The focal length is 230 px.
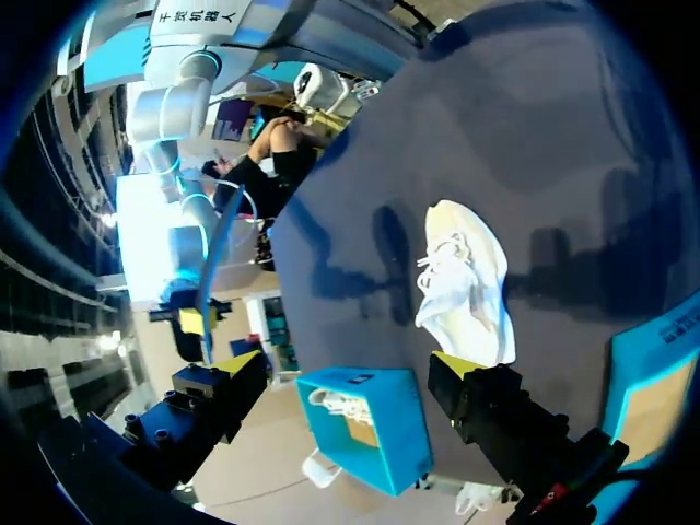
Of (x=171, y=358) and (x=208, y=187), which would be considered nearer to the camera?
(x=208, y=187)

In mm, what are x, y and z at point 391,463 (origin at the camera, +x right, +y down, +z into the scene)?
(89, 403, 345)

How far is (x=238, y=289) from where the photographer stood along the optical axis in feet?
7.128

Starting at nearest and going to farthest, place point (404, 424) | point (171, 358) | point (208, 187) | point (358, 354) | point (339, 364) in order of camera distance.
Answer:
point (404, 424)
point (358, 354)
point (339, 364)
point (208, 187)
point (171, 358)

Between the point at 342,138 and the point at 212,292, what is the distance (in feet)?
6.688

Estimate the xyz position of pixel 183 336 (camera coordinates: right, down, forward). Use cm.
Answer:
(-23.3, 9.6, 25.7)

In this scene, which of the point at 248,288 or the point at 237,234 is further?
the point at 248,288

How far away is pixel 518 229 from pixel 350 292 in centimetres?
44.1

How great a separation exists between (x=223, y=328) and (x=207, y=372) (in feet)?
7.618

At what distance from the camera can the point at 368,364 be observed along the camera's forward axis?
58.3cm

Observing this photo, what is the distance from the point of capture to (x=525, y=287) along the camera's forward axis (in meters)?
0.270

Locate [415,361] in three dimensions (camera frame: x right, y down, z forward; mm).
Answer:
(145, 201, 455)

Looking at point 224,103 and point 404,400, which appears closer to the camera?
point 404,400

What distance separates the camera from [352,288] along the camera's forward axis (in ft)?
1.983

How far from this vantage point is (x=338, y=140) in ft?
1.938

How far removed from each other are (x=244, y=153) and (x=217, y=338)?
206.6 centimetres

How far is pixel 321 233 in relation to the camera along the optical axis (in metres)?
0.707

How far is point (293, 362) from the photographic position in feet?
6.066

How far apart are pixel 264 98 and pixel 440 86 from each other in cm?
255.8

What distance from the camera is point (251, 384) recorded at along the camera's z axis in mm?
88

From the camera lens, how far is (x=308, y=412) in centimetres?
63.9

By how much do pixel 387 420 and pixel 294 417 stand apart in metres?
2.538

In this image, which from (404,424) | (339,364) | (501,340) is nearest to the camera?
(501,340)
